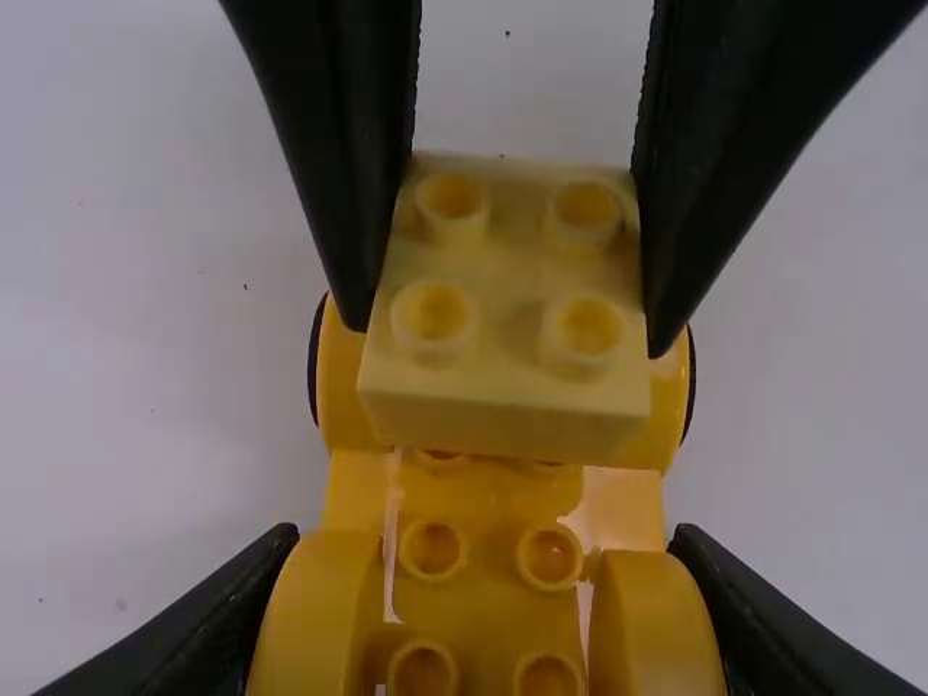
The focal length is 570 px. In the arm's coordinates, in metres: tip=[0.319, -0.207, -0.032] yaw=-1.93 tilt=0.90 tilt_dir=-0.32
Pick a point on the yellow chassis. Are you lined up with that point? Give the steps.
Yellow chassis: at (489, 602)
Going straight down, the gripper lands at: (479, 558)
Offset right in the picture ≈ 0.002 m
Offset up in the picture ≈ -0.008 m
Picture right, in the arm's axes = (cos(yaw), sin(yaw)) = (cos(-1.93), sin(-1.93)) = (-0.352, -0.936)
Picture up, in the arm's axes = (-sin(yaw), cos(yaw)) = (0.936, -0.352)
Move = offset right × picture right + offset up × picture up = 0.002 × (-0.352, -0.936) + (-0.008) × (0.936, -0.352) = (-0.008, 0.001) m
Target = tip + move = (0.319, -0.207) + (-0.008, 0.001) = (0.311, -0.206) m
Length of the move = √((-0.008)² + 0.001²) = 0.008 m
Lined up (within 0.02 m)? 0.008 < 0.02, so yes
